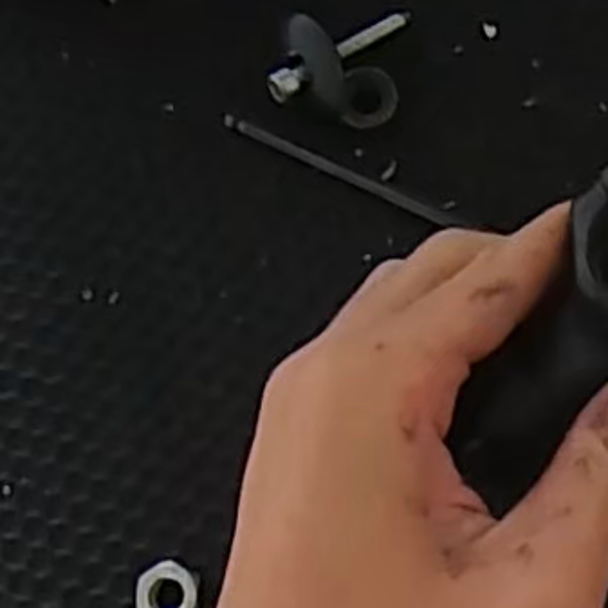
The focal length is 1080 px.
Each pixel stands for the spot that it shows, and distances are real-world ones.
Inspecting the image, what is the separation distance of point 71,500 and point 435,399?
0.459ft

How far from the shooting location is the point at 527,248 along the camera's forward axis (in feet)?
0.735

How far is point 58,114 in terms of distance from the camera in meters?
0.330

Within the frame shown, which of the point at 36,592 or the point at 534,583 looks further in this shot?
the point at 36,592

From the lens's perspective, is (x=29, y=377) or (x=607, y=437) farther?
(x=29, y=377)

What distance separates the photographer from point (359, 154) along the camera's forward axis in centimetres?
31.3

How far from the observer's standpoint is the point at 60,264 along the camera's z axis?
320 millimetres

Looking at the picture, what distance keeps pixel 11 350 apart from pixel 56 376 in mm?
16

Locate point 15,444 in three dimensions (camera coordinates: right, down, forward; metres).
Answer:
(-0.082, 0.040, 0.313)

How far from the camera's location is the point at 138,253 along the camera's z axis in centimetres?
31.6

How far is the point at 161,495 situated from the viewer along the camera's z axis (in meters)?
0.300

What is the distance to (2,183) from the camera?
329 mm

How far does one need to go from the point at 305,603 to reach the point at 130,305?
5.46 inches

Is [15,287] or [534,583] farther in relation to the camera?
[15,287]

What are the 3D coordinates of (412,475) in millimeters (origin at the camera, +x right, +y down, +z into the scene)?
(20, 32, 197)

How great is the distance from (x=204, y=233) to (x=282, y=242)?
2.3 centimetres

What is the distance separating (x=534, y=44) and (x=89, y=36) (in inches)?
5.30

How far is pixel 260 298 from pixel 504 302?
0.108 m

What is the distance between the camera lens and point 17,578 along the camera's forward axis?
0.305m

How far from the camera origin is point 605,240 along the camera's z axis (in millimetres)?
218

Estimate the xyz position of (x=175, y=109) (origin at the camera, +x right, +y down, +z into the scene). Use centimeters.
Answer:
(-3.8, -5.8, 32.5)
